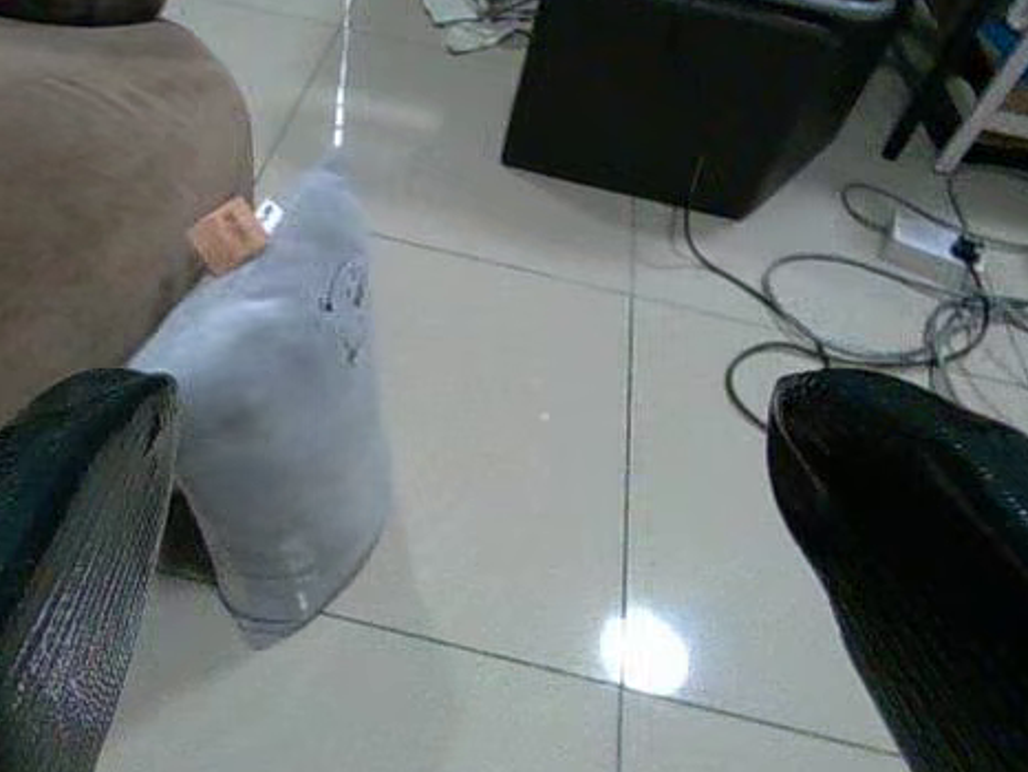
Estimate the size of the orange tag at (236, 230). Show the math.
Real span ≈ 4.5 cm
Opposite edges: (201, 255), (256, 218)
Apparent span = √((256 - 201)² + (255 - 218)²) = 66 px
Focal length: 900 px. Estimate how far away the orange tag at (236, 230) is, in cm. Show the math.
Distance = focal length · real span / apparent span = 900 · 4.5 / 66 = 61.4 cm
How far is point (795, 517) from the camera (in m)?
0.098
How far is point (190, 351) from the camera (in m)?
0.561
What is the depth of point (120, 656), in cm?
8.5
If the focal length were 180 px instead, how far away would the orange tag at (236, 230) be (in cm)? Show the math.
Distance = focal length · real span / apparent span = 180 · 4.5 / 66 = 12.3 cm
